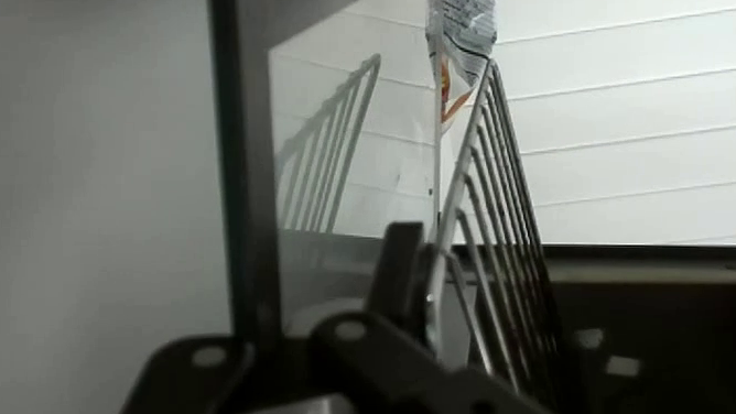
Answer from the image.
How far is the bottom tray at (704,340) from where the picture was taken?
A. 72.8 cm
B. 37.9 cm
B
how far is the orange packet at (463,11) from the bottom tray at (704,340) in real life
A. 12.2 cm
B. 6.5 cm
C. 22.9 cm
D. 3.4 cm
C
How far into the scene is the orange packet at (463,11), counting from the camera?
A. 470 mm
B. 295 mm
A
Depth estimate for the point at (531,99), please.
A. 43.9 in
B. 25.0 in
A
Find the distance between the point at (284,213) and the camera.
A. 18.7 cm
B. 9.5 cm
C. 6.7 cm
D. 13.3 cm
D
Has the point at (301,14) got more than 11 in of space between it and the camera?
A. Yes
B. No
B
